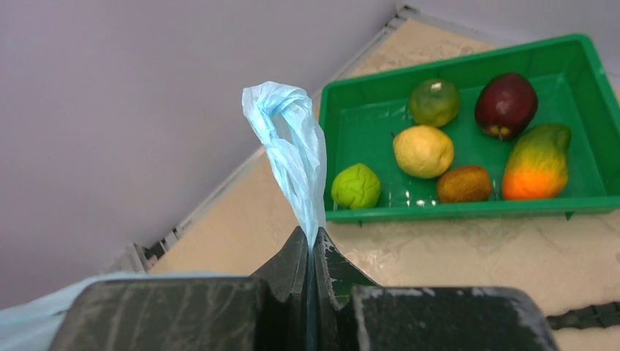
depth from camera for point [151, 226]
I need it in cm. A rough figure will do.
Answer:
The depth is 62 centimetres.
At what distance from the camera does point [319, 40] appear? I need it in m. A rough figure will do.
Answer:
I'd say 0.62 metres.
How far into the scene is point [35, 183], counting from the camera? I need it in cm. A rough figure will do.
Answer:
Roughly 45 centimetres.
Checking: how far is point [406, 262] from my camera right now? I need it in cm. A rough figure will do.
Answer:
42 centimetres from the camera.
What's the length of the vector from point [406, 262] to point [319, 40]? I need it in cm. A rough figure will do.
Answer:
About 44 centimetres apart.
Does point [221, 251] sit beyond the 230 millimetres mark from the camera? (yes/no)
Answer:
Yes
